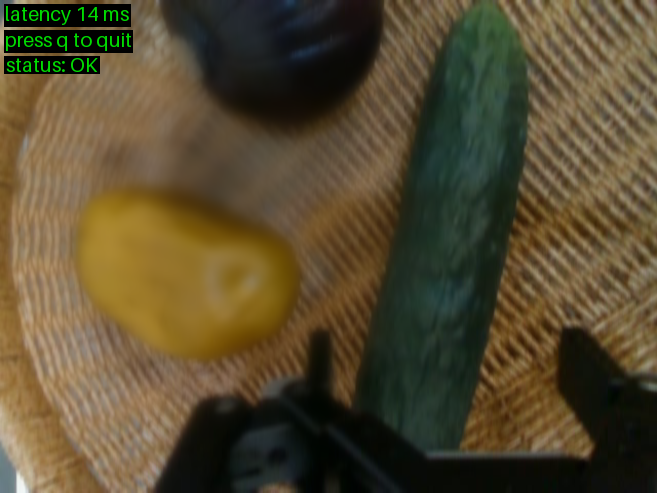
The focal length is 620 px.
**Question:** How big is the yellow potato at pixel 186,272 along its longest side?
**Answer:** 8.9 centimeters

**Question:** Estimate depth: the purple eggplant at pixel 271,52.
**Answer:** 19.7 centimeters

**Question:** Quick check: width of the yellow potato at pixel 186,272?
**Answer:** 6.2 centimeters

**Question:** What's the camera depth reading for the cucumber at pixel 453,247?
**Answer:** 19.6 centimeters

